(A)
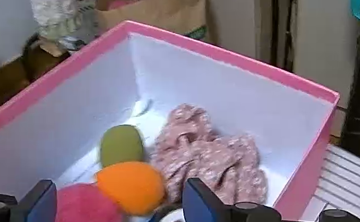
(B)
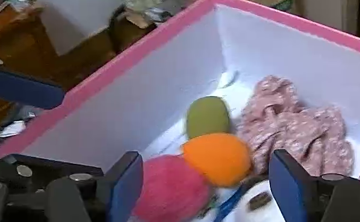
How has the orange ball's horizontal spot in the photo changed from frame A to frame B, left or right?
right
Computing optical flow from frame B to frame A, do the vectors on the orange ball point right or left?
left
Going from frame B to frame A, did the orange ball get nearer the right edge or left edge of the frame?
left edge
